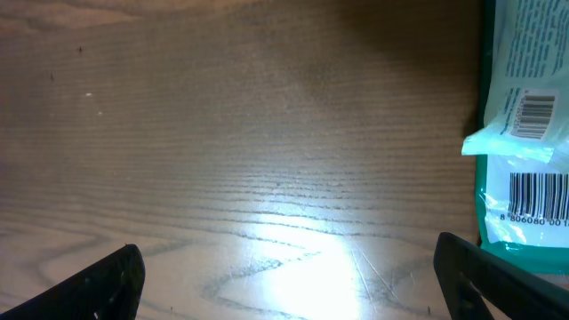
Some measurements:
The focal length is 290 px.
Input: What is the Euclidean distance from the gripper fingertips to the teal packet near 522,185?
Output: around 6.4 inches
